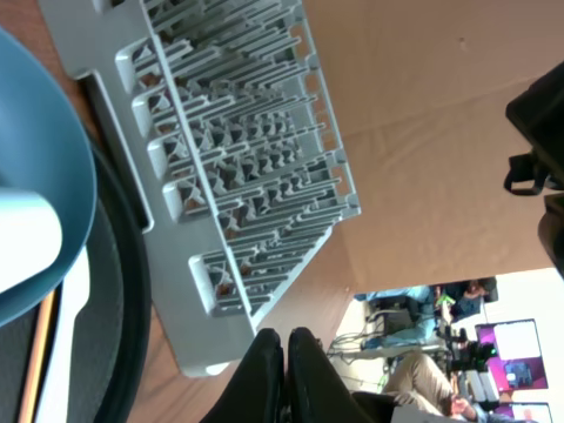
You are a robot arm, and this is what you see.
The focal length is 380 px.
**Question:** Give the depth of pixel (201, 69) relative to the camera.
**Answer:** 19 inches

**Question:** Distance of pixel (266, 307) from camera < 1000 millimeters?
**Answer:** Yep

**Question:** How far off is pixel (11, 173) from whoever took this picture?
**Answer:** 11 inches

